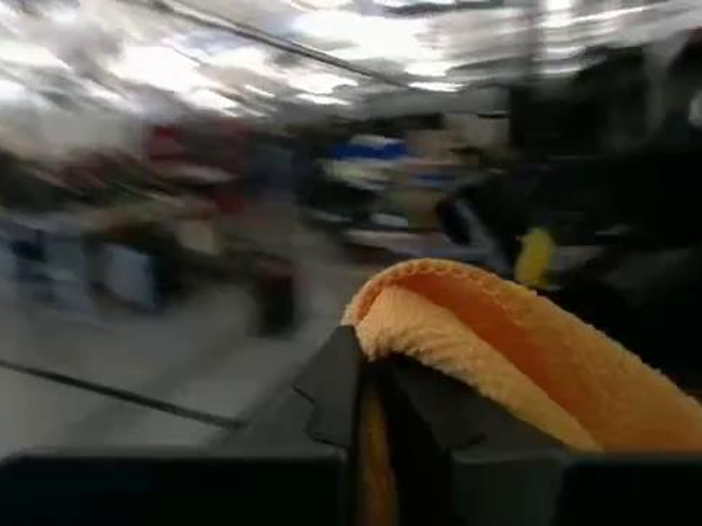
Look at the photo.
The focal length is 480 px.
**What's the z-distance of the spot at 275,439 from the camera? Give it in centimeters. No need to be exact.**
6 centimeters

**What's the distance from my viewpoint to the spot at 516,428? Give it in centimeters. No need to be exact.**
6 centimeters

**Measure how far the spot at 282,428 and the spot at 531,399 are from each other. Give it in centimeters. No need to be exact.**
4 centimeters

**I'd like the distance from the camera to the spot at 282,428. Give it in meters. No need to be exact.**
0.06 meters

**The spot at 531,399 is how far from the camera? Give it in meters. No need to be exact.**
0.07 meters

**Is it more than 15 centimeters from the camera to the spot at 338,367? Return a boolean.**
false

